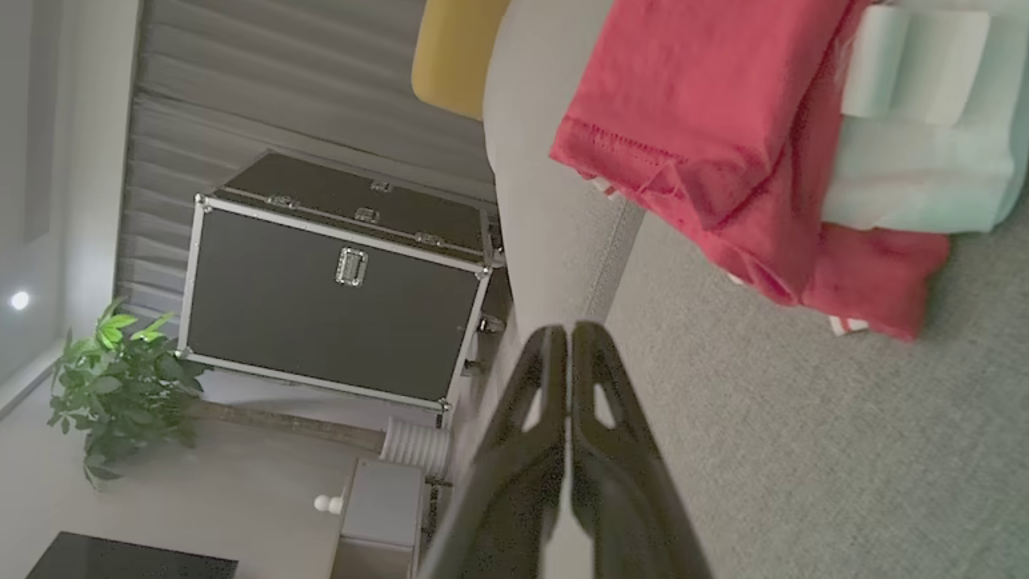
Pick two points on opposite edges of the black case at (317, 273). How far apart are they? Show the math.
Physical span ~ 117.5 cm
Edge pixels: (191, 248), (481, 307)
Span in the image = sqrt((481 - 191)**2 + (307 - 248)**2) = 296 px
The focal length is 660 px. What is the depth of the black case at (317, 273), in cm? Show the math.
Depth = focal length * physical span / span in the image = 660 * 117.5 / 296 = 262.0 cm
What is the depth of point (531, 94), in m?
1.141
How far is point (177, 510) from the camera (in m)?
3.016
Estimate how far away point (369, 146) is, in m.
3.654
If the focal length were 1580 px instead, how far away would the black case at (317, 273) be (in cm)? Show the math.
Depth = focal length * physical span / span in the image = 1580 * 117.5 / 296 = 627.2 cm
